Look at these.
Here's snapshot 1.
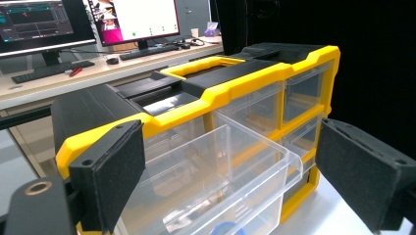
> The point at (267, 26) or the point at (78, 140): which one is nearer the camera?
The point at (78, 140)
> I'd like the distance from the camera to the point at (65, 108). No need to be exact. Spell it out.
Twenty-one centimetres
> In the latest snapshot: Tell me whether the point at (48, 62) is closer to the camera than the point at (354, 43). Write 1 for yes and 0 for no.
0
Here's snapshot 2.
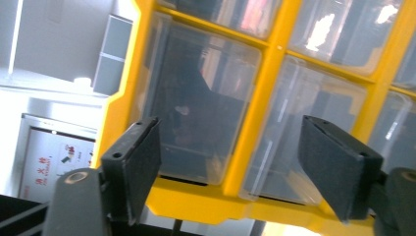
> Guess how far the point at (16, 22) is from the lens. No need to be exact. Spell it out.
One hundred sixty-three centimetres
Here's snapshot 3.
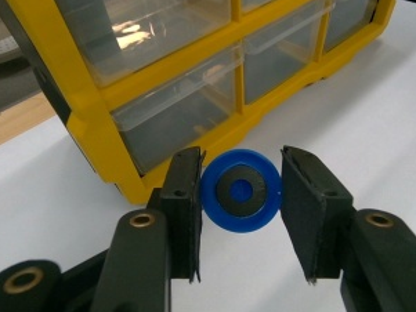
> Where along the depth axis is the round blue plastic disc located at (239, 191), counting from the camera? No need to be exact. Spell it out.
Nine centimetres
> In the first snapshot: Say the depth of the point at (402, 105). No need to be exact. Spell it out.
Eighty-two centimetres
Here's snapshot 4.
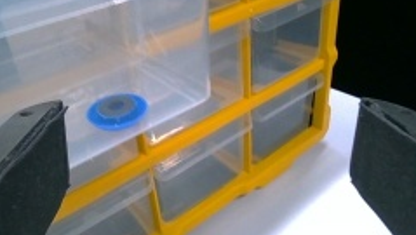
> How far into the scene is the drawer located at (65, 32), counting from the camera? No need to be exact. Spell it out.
Thirteen centimetres
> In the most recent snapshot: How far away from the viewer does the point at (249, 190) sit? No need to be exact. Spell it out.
Forty-two centimetres
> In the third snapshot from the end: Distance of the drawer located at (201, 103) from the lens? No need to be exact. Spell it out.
Sixteen centimetres
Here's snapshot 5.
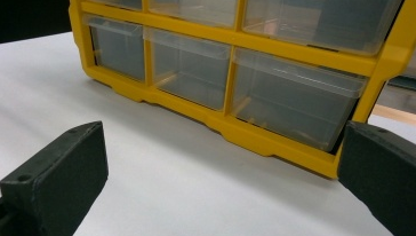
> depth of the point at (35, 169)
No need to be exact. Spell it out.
Six centimetres
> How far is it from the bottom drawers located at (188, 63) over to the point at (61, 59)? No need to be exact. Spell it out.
Thirty-two centimetres
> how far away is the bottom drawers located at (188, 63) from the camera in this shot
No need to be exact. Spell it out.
Twenty-nine centimetres
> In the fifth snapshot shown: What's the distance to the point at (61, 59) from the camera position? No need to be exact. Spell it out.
Forty-seven centimetres
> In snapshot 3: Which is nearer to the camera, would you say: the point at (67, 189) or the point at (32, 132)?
The point at (67, 189)
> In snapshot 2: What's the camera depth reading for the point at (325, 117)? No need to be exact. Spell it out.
Eighteen centimetres
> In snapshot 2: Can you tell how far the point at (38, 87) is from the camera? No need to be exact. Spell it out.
One hundred fifty-four centimetres
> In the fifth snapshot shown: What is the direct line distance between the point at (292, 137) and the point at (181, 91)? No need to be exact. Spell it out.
Fourteen centimetres
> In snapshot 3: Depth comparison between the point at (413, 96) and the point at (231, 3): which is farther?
The point at (413, 96)
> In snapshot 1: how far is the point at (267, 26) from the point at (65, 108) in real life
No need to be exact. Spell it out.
One hundred thirty-two centimetres
